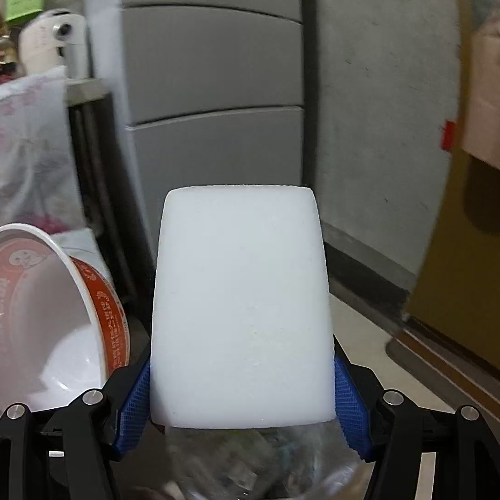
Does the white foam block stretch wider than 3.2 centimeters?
Yep.

